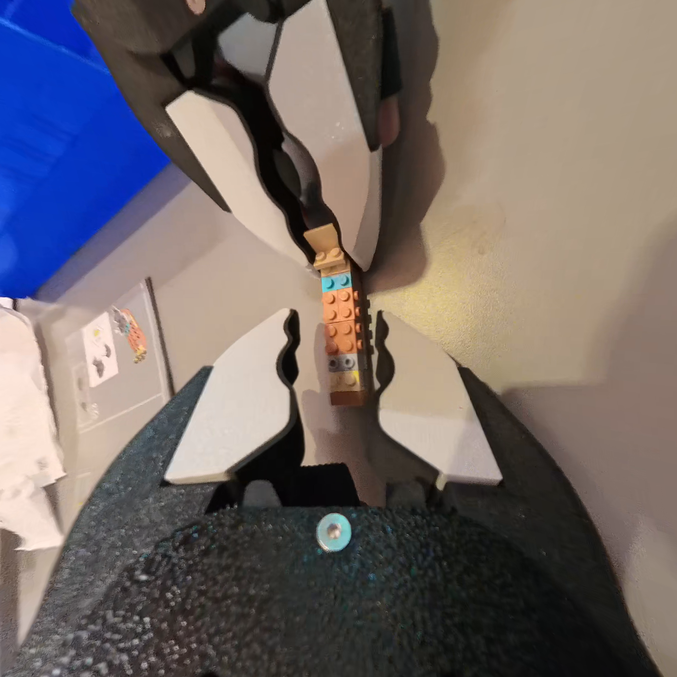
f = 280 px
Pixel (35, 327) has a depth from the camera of 30.1 cm.
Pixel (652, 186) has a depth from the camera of 10.6 cm.
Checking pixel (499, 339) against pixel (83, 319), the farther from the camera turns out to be pixel (83, 319).
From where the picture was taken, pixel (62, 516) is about 25.6 cm away.
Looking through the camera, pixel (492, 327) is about 12.5 cm away.
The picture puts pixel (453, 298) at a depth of 13.2 cm.
